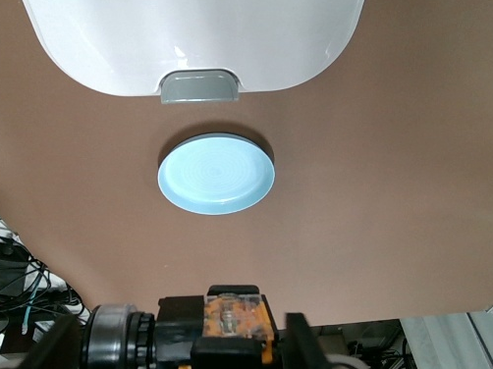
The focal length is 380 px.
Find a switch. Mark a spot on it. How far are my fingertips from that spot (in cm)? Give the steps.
Where the fingertips would meet: pixel (182, 323), depth ≈ 16.4 cm
Switch: pixel (200, 87), depth ≈ 31.1 cm
Ahead = object depth - fingertip depth = 31.1 - 16.4 = 14.7 cm
Right of the fingertips ≈ 0.5 cm
Down from the fingertips ≈ -13.9 cm
Straight-line distance = √(ahead² + right² + down²) = √(14.7² + 0.5² + (-13.9)²) = 20.2 cm
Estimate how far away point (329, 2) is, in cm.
26.4
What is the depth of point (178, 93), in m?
0.314
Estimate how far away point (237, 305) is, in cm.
15.9
